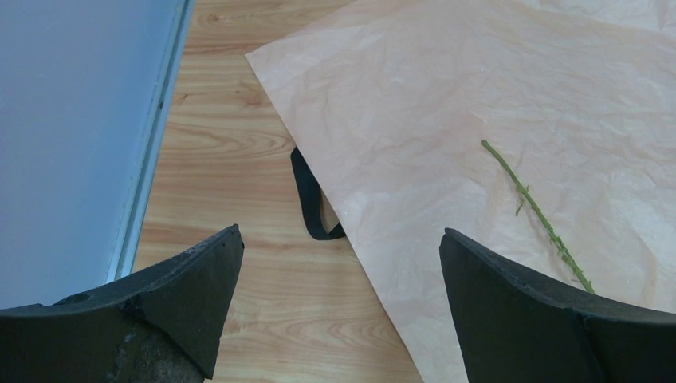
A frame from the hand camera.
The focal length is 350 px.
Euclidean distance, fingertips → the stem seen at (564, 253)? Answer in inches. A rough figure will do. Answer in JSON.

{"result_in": 12}

